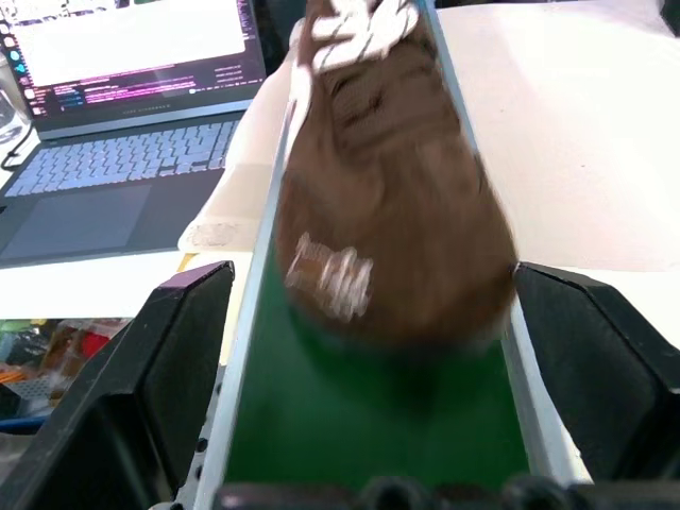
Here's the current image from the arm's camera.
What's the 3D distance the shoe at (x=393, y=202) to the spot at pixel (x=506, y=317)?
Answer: 4.2 centimeters.
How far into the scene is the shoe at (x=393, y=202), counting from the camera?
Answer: 11.3 centimeters.
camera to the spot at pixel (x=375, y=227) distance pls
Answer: 10.9 centimeters.
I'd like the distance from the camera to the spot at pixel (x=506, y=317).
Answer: 10.7 centimeters.
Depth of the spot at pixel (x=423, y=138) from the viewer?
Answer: 12.3 centimeters.
